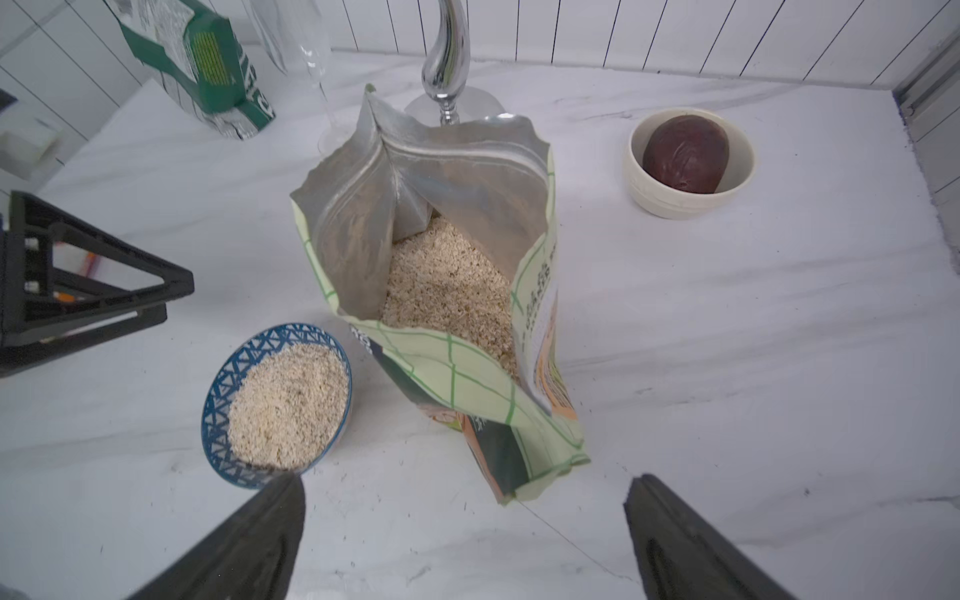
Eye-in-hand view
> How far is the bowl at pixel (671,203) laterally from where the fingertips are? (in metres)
0.193 right
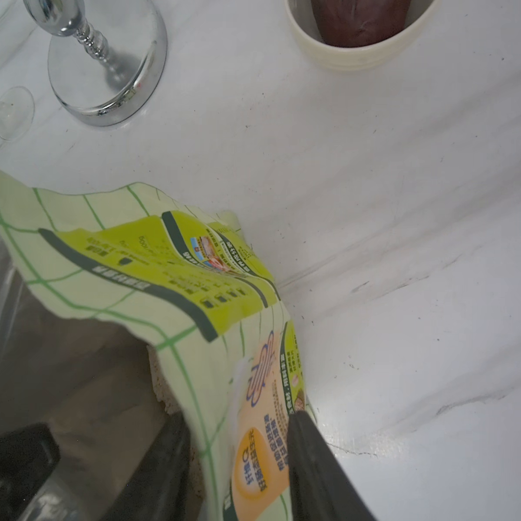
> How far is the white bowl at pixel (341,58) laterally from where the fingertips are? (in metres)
0.074 right
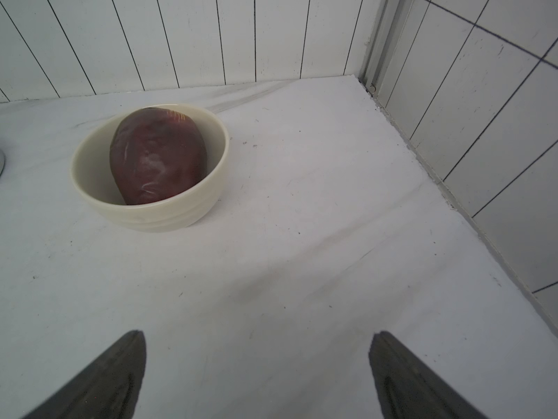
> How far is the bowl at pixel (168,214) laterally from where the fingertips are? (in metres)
0.061 left
